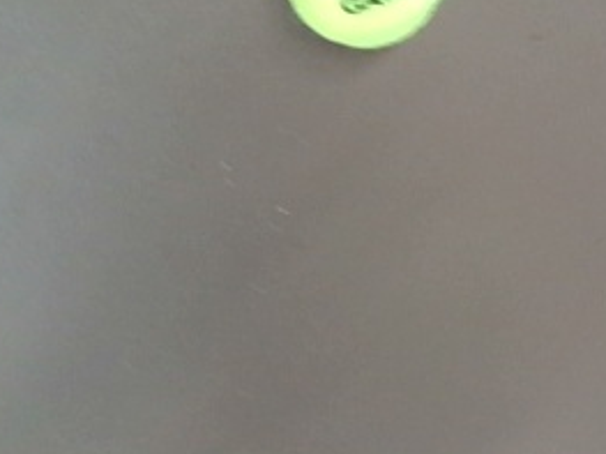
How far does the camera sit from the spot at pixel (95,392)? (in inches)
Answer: 20.1 inches
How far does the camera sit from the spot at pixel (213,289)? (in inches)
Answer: 19.0 inches
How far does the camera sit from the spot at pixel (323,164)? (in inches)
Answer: 17.8 inches
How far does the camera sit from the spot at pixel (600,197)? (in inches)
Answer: 18.0 inches
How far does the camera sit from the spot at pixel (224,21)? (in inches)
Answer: 16.7 inches
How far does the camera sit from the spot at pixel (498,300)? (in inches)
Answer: 19.0 inches
